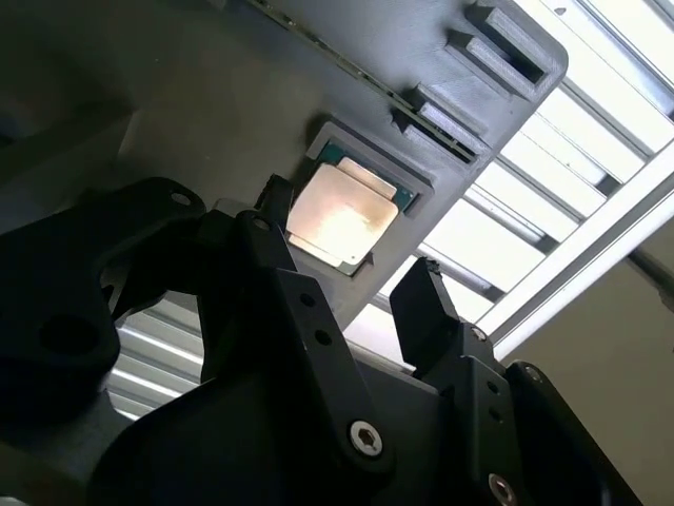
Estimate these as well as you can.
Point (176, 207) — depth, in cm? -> approximately 10.0 cm
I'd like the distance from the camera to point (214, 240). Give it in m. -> approximately 0.103 m
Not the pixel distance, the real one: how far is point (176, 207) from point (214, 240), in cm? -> approximately 1.2 cm
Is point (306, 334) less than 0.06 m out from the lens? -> no
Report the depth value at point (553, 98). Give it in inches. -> approximately 7.2 in
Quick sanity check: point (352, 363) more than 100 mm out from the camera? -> no
